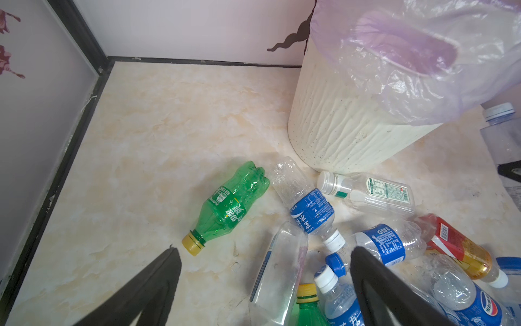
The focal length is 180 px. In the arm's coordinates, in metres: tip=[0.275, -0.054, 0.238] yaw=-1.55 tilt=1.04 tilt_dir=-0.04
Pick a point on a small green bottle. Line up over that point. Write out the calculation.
Small green bottle: at (228, 206)
Going straight down, the gripper lands at: (246, 275)
Error right in the image ≈ -0.033 m
Error up in the image ≈ 0.082 m
Image right, in the arm's axes = (cos(yaw), sin(yaw)) = (cos(-1.55), sin(-1.55)) = (0.021, -1.000)
Image up, in the arm's axes = (-sin(yaw), cos(yaw)) = (1.000, 0.021)
Move = error right × image right + error up × image up = -0.033 × (0.021, -1.000) + 0.082 × (1.000, 0.021) = (0.081, 0.035) m
Target = tip + move = (0.275, -0.054) + (0.081, 0.035) = (0.356, -0.019) m
Length of the move = √(0.081² + 0.035²) = 0.088 m
Already lined up (within 0.02 m)? 0.088 ≥ 0.02, so no
